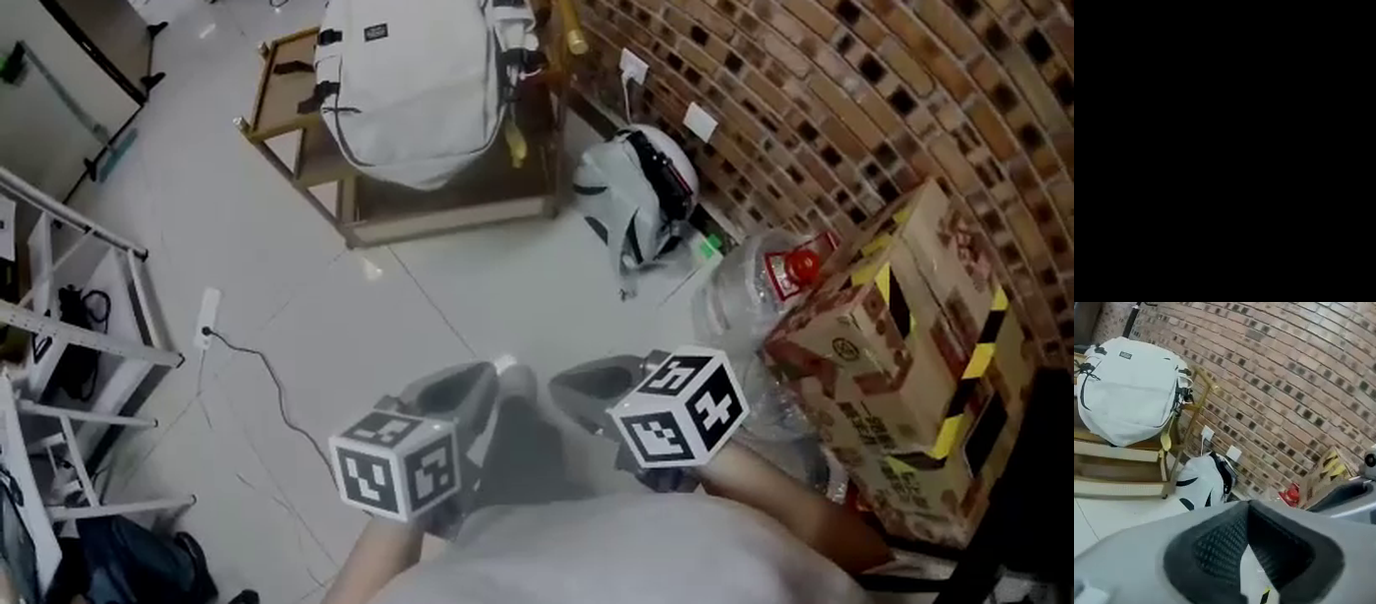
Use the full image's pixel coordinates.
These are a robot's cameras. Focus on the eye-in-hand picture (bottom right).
(1) Going by depth from the camera, is the backpack at (1130,389) the nearer one relative to pixel (1249,450)? Answer in JSON.
Solution: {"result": true}
(2) How far is pixel (1122,525) from me, looking through this camera, in inches? Answer in JSON.
Solution: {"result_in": 28.1}
(3) the camera and pixel (1149,324) more than 86 inches apart? Answer in JSON.
Solution: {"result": false}
(4) Find the depth of pixel (1189,347). Report lengths in inches. Answer in JSON.
Solution: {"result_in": 36.4}
(5) What depth does the camera see pixel (1285,421) at, in inches? Answer in JSON.
Solution: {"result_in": 30.6}
(6) Which one is less deep in the scene, pixel (1154,373) or pixel (1276,313)? Answer in JSON.
Solution: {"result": "pixel (1154,373)"}
(7) How far apart, point to point, are pixel (1285,421) and the backpack at (1130,389), in inches? Answer in JSON.
Solution: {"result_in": 29.3}
